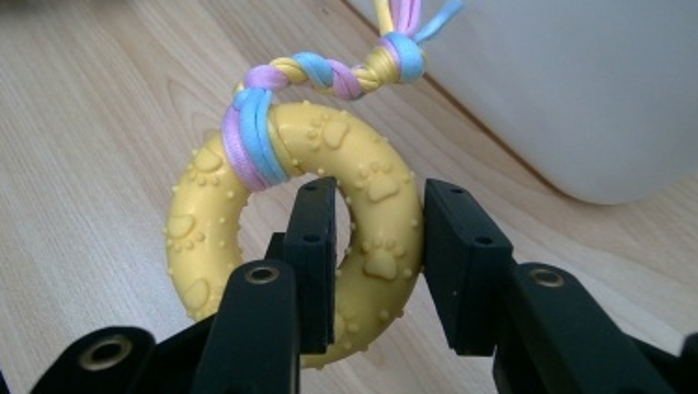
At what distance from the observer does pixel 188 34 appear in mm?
259

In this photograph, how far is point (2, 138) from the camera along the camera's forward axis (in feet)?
0.751

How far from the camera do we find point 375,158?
0.321 ft

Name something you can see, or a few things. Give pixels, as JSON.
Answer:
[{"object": "braided pastel rope", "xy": [326, 75]}, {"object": "yellow rubber ring toy", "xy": [224, 214]}]

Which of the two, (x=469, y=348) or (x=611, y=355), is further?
(x=469, y=348)

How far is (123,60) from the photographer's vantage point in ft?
0.823

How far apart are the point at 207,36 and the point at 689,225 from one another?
29.1 centimetres

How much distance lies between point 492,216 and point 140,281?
0.576 ft

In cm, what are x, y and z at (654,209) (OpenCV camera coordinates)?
(15.4, 0.6, 20.4)

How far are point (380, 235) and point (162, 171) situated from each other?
165 mm

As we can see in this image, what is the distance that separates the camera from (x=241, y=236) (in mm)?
201

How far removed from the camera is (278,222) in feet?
0.670

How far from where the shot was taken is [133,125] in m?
0.230

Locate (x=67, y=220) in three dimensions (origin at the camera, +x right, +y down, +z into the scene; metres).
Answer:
(-0.145, 0.012, 0.207)

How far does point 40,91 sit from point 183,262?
22.1cm

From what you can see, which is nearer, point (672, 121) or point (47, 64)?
point (672, 121)

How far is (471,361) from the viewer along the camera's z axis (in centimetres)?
17.7

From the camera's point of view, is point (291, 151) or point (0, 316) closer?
point (291, 151)
